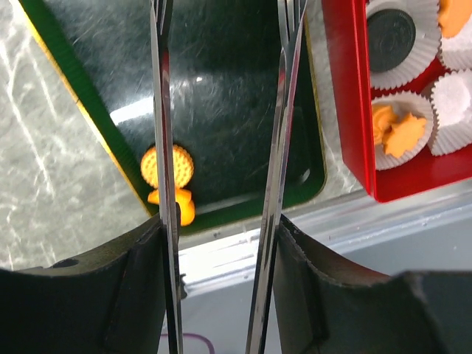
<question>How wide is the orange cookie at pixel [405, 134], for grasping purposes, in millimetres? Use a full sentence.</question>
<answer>Side to side, the width of the orange cookie at pixel [405, 134] is about 37 mm.</answer>
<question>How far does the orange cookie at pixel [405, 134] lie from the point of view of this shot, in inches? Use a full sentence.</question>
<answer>Looking through the camera, the orange cookie at pixel [405, 134] is about 10.1 in away.</answer>
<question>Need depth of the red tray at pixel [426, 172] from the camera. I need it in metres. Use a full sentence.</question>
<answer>The estimated depth of the red tray at pixel [426, 172] from the camera is 0.267 m.</answer>
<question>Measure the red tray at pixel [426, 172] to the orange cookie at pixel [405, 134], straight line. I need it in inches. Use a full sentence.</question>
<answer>As the crow flies, the red tray at pixel [426, 172] to the orange cookie at pixel [405, 134] is 1.7 in.</answer>
